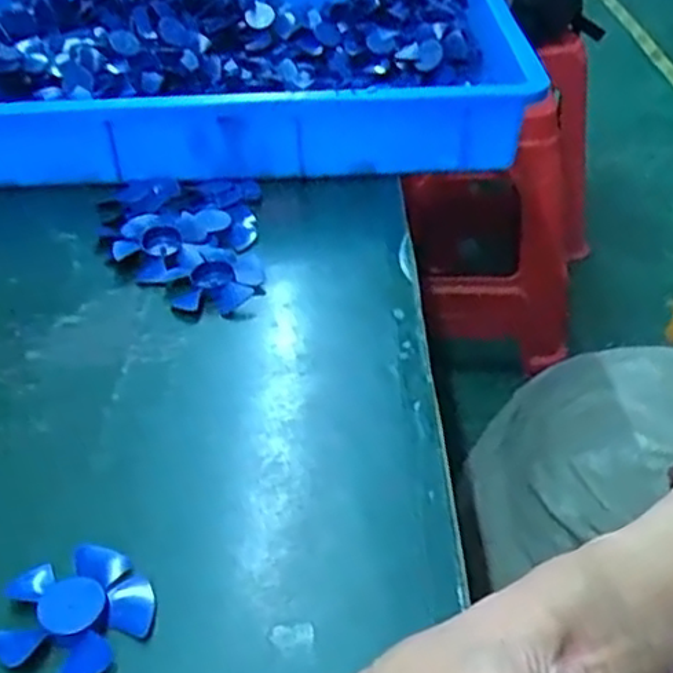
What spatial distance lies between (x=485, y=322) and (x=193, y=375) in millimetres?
1072

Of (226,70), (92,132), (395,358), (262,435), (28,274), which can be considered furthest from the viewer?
(226,70)

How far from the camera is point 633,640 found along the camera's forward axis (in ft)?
0.934

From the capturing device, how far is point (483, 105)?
2.220ft

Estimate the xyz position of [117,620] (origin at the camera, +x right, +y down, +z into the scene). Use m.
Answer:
(-0.103, 0.133, 0.371)

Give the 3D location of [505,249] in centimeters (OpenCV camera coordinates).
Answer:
(33.4, -16.9, 166.1)

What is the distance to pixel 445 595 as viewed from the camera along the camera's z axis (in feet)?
1.256

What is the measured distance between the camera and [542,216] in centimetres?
143.6

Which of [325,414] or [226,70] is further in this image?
[226,70]

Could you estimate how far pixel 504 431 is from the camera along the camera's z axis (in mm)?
1027

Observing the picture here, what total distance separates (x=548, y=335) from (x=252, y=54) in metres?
0.888

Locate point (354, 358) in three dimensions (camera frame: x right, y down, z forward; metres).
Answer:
(0.011, 0.015, 0.531)

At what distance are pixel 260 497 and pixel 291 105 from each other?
0.369 metres

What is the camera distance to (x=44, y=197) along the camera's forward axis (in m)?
0.731

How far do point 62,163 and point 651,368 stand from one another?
2.332 feet

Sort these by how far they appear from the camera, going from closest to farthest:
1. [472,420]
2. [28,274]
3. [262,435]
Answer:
[262,435] < [28,274] < [472,420]

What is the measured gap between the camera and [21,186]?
2.409 ft

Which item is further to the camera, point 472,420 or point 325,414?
point 472,420

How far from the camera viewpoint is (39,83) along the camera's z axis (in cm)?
82.7

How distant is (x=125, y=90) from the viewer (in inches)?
30.56

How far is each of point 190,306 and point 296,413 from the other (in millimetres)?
134

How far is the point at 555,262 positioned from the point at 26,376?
3.791 ft

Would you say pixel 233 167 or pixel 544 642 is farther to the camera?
pixel 233 167
